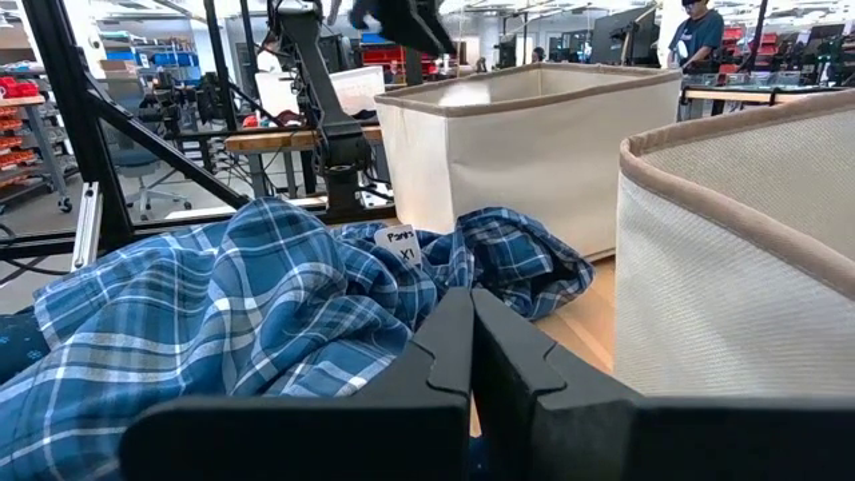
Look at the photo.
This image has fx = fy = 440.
(1) Taking the plaid shirt at <259, 305> as the fixed target, in which direction, right or left, must the small white tag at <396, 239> travel within the frame?
Solution: Left.
(2) Will moving the gripper forward by 4 cm overshoot the plaid shirt at <259, 305> at the fingertips?
Solution: Nope.
(3) The small white tag is fixed in place. Closer to the camera or farther from it: which way does the plaid shirt at <259, 305> have to go to reach it?
Solution: Farther.
